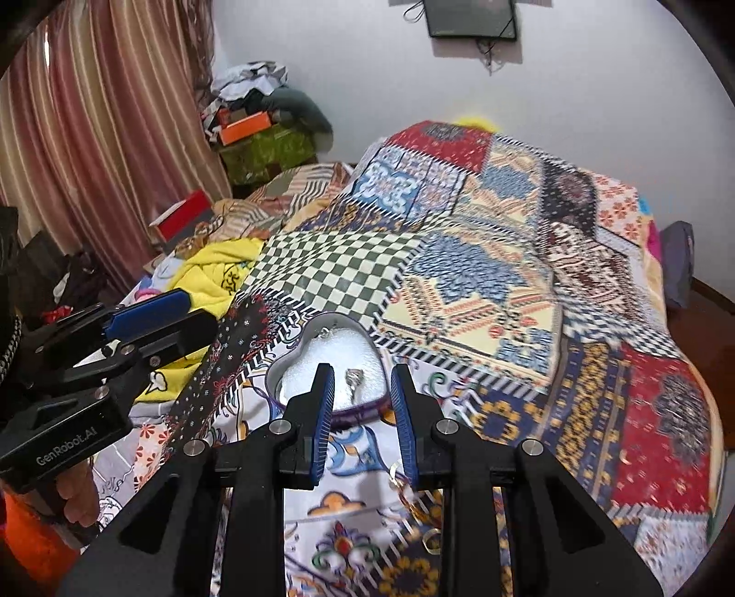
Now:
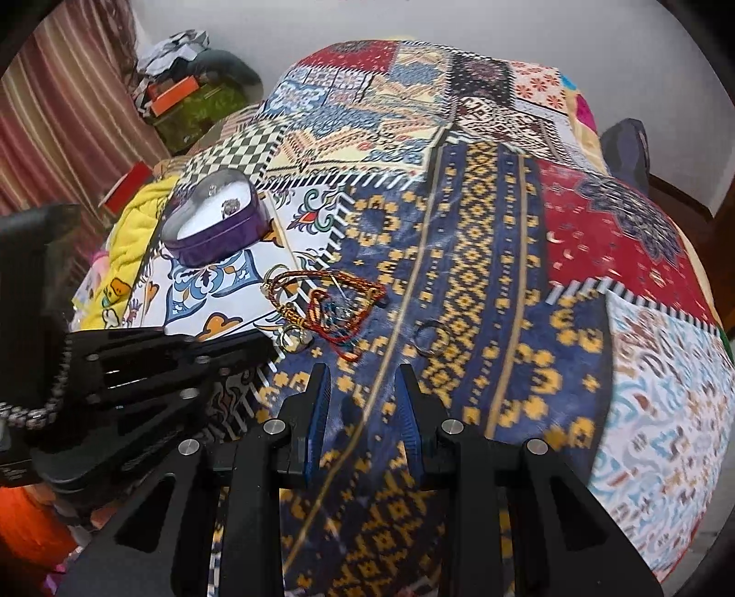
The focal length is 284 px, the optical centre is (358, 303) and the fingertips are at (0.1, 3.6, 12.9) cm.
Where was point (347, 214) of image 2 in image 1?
[473, 414]
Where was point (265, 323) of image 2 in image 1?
[390, 513]
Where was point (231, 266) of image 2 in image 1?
[353, 446]
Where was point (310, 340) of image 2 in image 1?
[432, 535]
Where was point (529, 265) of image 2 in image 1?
[601, 482]
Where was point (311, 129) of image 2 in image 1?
[437, 282]
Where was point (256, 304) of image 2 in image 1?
[380, 492]
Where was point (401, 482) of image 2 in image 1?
out of view
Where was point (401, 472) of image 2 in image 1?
out of view
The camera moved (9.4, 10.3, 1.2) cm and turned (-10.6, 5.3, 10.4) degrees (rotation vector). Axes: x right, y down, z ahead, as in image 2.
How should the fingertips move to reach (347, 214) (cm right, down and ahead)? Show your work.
Same point in image 1: (473, 414)
Lens distortion: too large to triangulate
Estimated depth: about 21.4 cm
Right of the camera: about -0.8 cm
Down from the camera: about -7.0 cm
From the fingertips = (right, down, depth) - fingertips = (-0.8, -7.0, 21.4) - (0.1, 3.6, 12.9) = (-0.9, -10.6, 8.5) cm
Between the fingers? no
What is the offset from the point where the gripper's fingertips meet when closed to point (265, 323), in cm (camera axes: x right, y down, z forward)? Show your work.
Same point in image 1: (390, 513)
Lens distortion: too large to triangulate
Estimated depth: about 18.3 cm
Right of the camera: about -6.2 cm
Down from the camera: about 1.3 cm
From the fingertips = (right, down, depth) - fingertips = (-6.2, 1.3, 18.3) - (0.1, 3.6, 12.9) = (-6.3, -2.3, 5.4) cm
Between the fingers? no
